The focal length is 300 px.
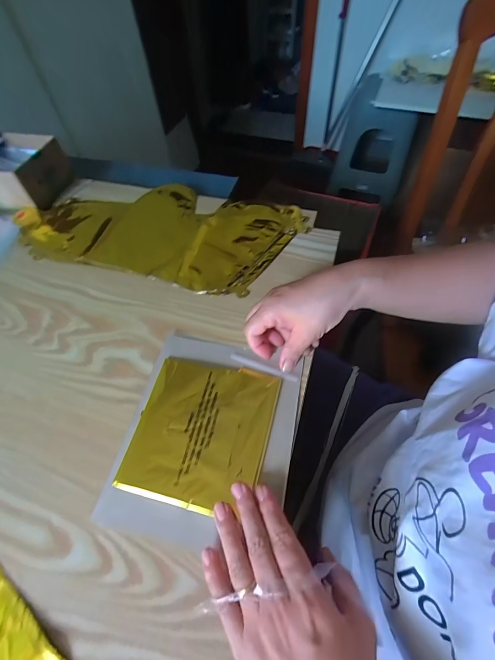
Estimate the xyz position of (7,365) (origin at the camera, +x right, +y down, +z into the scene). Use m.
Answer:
(-0.287, 0.043, 0.358)

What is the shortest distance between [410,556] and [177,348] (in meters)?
0.29

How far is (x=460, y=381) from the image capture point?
283 mm

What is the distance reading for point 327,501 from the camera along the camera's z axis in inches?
14.64

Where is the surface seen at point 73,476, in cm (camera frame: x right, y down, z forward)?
(-16.8, 14.1, 28.9)

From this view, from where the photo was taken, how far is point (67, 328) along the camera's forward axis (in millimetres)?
386

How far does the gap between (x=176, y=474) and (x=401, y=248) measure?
1.34 m

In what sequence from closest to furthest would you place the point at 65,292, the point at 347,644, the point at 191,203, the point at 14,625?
1. the point at 347,644
2. the point at 14,625
3. the point at 65,292
4. the point at 191,203

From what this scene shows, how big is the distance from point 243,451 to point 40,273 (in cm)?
39.9

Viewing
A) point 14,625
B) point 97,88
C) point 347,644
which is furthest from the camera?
point 97,88

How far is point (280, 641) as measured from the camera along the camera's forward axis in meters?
0.19

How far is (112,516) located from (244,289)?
287mm

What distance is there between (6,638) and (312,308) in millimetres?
355

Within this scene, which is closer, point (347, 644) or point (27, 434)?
point (347, 644)

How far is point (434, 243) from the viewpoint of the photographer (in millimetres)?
850

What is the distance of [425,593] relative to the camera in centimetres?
22.2

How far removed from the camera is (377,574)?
27.3 cm

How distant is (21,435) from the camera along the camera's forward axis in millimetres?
313

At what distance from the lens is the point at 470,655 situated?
162 mm

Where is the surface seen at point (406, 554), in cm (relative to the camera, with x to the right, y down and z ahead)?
(12.2, 17.2, 23.0)

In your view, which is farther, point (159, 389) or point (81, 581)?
point (159, 389)

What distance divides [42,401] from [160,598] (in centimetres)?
22.7

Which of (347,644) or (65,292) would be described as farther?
(65,292)
